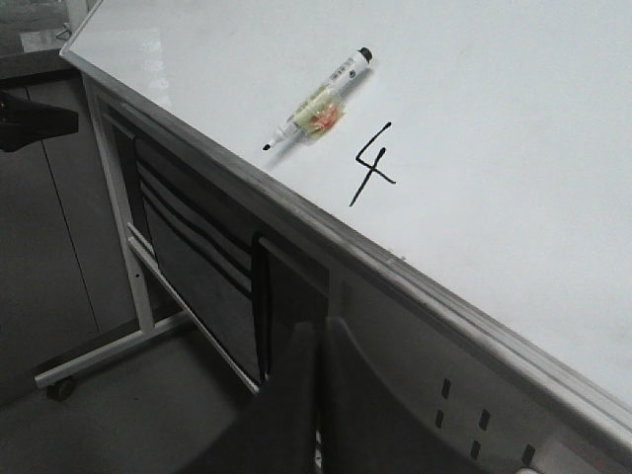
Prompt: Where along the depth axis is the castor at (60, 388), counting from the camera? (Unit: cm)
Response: roughly 126.3 centimeters

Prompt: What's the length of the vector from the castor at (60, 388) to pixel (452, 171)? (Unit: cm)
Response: roughly 127.1 centimeters

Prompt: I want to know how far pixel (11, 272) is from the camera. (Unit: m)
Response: roughly 1.073 meters

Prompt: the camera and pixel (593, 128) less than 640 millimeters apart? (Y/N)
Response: Y

